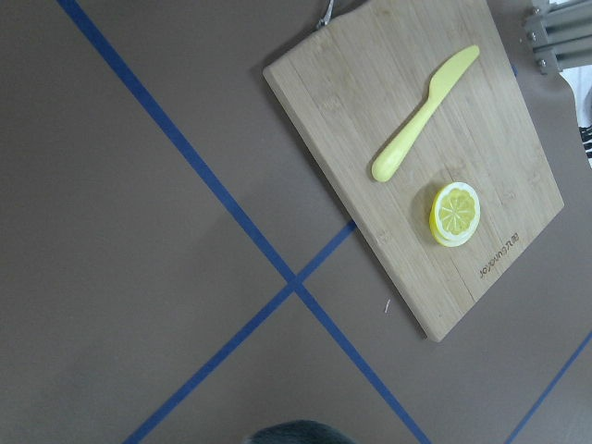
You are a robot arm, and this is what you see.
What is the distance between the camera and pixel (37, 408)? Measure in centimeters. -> 32.0 cm.
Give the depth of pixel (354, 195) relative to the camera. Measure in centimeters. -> 39.4 cm.
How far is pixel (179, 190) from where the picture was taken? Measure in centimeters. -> 34.2 cm.
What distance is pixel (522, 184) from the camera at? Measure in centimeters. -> 48.8 cm.
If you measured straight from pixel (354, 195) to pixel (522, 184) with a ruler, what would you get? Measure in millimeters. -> 224 mm.
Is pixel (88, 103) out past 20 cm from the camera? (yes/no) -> Yes.
